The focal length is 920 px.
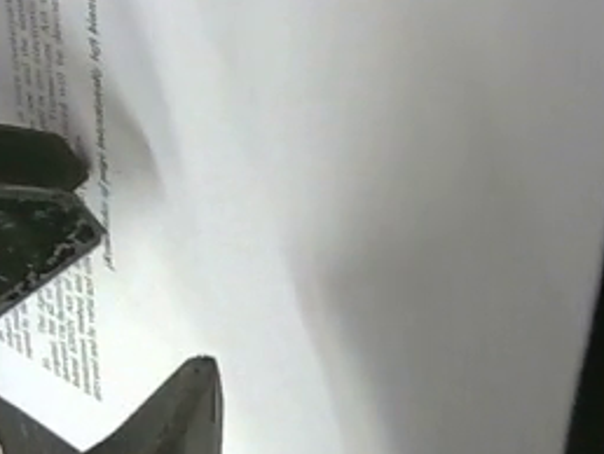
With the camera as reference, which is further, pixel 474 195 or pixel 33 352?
pixel 33 352

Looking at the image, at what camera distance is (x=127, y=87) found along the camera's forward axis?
0.200 m

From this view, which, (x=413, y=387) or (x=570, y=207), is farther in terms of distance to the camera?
(x=413, y=387)

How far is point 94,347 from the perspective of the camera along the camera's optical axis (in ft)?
0.804

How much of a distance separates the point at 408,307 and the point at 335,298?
1.7cm

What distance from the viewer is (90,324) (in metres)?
0.242

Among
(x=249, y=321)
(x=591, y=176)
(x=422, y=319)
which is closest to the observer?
(x=591, y=176)

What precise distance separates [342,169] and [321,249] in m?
0.018

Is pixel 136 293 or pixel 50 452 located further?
pixel 50 452

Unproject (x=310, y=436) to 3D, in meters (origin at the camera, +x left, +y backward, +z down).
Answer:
(-0.002, -0.201, 0.046)

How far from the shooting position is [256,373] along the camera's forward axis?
20.5cm

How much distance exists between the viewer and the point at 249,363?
0.205 meters

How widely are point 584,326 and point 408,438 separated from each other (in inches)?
1.92

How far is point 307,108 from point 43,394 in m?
0.147

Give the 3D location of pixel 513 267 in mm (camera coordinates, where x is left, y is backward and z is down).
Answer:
(-35, -153, 7)

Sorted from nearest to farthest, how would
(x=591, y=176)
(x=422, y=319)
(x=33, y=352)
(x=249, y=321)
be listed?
(x=591, y=176) < (x=422, y=319) < (x=249, y=321) < (x=33, y=352)

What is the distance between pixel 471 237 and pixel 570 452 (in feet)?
0.135

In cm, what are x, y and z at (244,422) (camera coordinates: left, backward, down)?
(1.3, -21.4, 4.6)

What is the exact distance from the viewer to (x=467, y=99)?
148 mm

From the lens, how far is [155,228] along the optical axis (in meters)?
0.210

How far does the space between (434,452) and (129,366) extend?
0.093m

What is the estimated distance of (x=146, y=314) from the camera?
22.5cm

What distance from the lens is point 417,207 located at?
0.162m
